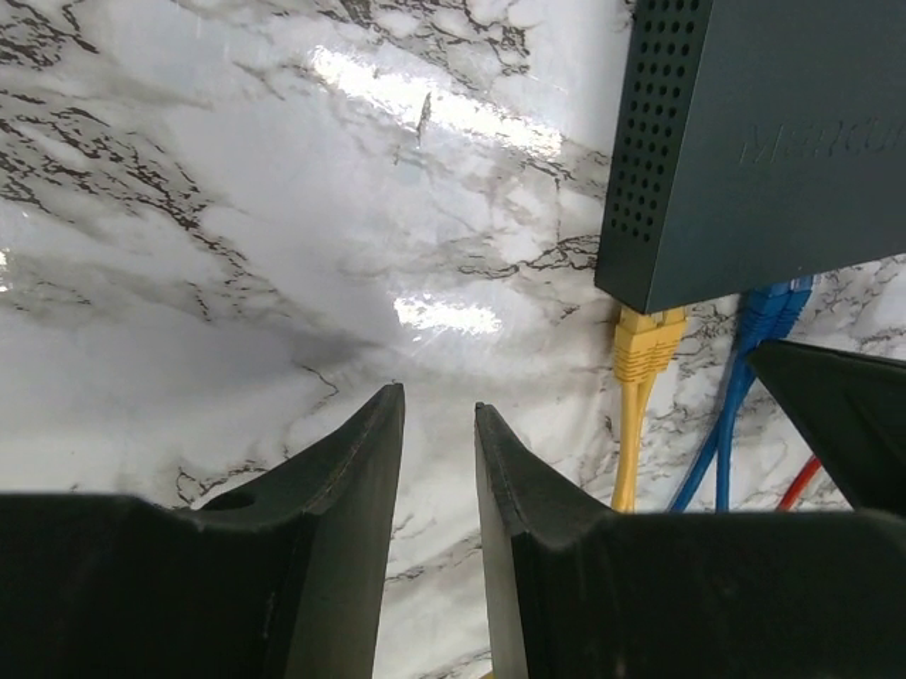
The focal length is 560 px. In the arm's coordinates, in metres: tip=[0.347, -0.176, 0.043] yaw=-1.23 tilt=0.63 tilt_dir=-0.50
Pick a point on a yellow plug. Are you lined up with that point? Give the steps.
Yellow plug: pixel (646, 340)
Spot straight below the gripper: (395, 373)
Offset right in the image: about 0.087 m
Offset up in the image: about -0.001 m
Image right, in the arm's axes = (cos(yaw), sin(yaw)) = (cos(-1.23), sin(-1.23)) = (0.334, -0.942)
Image up, in the arm's axes = (-sin(yaw), cos(yaw)) = (0.942, 0.334)
Move = offset right * image right + offset up * image up = 0.087 * (0.334, -0.942) + (-0.001) * (0.942, 0.334) = (0.028, -0.082) m
Target = tip + move = (0.347, -0.176) + (0.028, -0.082) = (0.375, -0.258) m
Distance to move = sqrt(0.028^2 + (-0.082)^2) = 0.087 m
Lined up (within 0.02 m)? 0.087 >= 0.02, so no
